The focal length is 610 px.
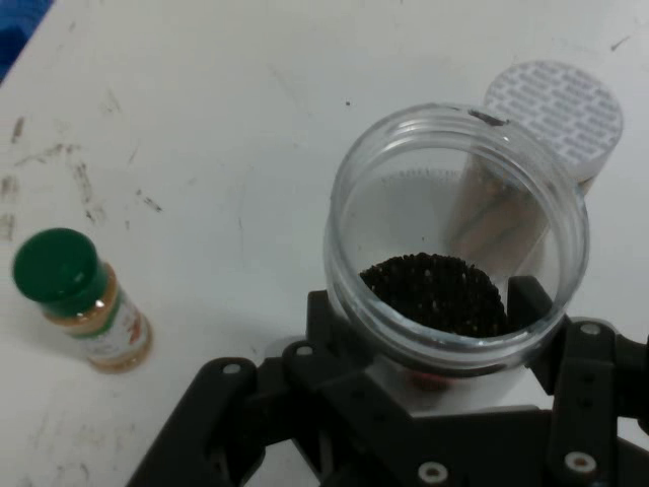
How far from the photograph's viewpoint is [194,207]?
40.4cm

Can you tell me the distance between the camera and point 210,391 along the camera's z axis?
0.129 metres

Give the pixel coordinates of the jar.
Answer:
(456, 254)

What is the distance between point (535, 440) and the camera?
0.357ft

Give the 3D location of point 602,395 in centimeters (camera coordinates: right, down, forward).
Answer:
(5.2, 2.8, 11.6)

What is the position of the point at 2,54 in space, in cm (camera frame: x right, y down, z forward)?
(-29.7, -17.4, 56.9)

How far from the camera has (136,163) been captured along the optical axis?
0.422 meters

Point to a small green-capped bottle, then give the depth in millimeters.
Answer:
(83,301), 280 millimeters

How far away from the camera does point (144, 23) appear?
489 millimetres

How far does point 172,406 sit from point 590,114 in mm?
262

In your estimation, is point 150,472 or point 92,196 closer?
point 150,472

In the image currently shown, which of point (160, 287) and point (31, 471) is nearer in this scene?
point (31, 471)

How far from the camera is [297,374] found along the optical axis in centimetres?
13.1

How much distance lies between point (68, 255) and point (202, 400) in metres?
0.175

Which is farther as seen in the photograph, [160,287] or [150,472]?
[160,287]

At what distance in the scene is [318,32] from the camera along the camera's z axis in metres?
0.483

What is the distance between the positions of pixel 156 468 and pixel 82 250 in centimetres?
19.2

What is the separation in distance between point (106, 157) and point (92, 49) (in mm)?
108

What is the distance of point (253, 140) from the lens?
1.415ft
